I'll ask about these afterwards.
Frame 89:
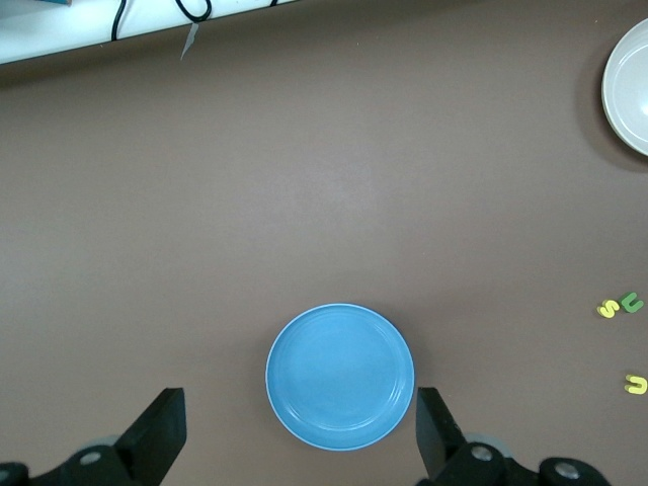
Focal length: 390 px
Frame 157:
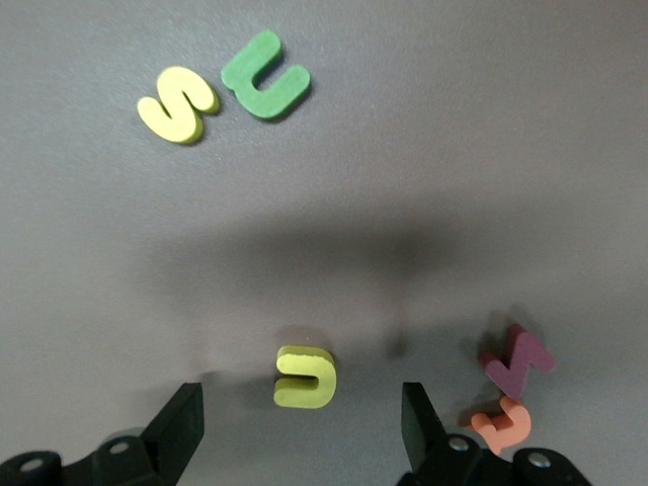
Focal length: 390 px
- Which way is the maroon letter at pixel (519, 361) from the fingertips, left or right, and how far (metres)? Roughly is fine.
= 0.09 to the right
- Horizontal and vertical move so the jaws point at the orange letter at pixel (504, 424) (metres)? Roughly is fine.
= 0.08 to the right and 0.01 down
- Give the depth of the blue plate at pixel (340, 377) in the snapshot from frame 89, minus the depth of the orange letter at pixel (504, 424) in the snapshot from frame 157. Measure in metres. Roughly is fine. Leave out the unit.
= 0.38
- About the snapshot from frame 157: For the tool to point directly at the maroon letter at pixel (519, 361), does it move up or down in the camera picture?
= up
